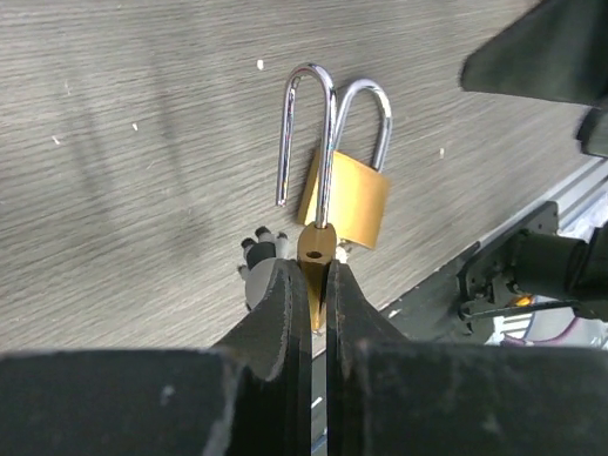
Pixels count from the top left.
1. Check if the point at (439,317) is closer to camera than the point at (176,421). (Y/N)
N
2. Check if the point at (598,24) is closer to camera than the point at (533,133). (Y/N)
Y
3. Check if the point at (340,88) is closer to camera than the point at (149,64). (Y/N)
N
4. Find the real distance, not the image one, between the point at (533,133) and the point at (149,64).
~41.5 cm
